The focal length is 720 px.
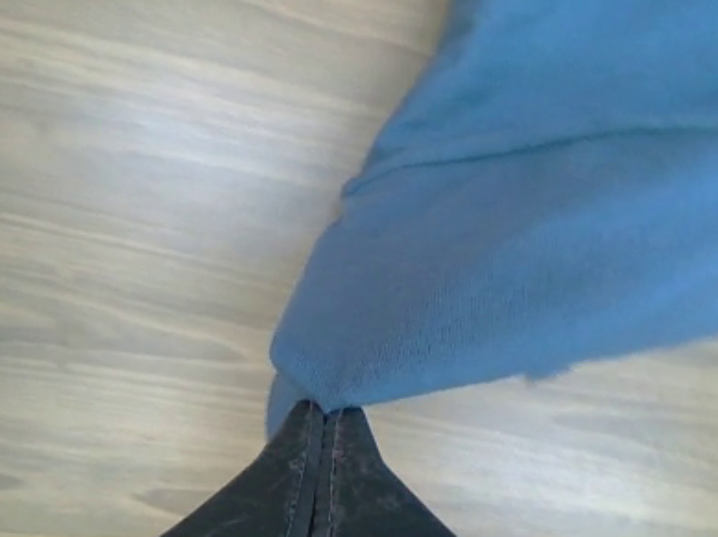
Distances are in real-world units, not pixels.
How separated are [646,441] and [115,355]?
0.830 ft

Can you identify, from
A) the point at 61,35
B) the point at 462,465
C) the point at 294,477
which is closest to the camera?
the point at 294,477

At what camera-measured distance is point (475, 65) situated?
321 mm

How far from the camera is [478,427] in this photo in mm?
334

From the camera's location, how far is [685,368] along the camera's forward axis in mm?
342

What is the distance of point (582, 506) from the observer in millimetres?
341

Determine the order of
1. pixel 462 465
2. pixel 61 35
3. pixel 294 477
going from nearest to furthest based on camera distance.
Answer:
pixel 294 477
pixel 61 35
pixel 462 465

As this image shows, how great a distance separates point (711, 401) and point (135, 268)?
277 millimetres

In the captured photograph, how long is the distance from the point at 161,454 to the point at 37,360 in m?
0.068

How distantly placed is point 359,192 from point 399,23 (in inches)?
2.97

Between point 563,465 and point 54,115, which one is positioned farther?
point 563,465

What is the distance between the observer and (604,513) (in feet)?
1.125

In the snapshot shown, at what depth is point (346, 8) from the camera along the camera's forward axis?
0.319 m

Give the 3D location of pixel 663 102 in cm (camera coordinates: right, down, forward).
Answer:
(13.8, -7.5, 33.4)

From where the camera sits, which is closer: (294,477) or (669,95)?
(294,477)

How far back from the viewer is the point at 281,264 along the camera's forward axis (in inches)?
12.68

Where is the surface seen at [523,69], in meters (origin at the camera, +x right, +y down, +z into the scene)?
(0.072, -0.087, 0.327)

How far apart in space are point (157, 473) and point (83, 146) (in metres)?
0.147

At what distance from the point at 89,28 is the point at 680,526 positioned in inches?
14.06

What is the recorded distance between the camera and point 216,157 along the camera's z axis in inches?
12.48

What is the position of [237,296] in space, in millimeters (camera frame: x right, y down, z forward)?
(-54, 13, 321)

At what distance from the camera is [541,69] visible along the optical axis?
0.328 meters

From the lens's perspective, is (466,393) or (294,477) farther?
(466,393)
